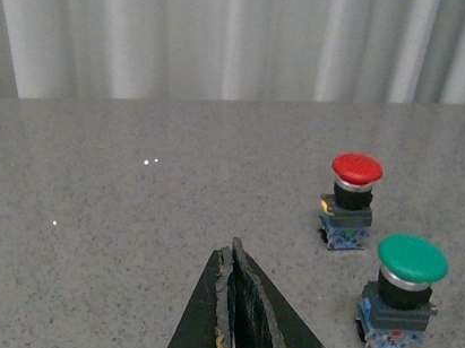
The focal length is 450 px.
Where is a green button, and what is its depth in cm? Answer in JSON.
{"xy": [408, 255], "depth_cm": 26.7}
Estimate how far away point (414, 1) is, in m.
0.607
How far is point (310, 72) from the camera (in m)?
0.662
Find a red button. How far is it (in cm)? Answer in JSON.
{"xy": [358, 168], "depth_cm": 35.1}
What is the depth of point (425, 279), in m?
0.254
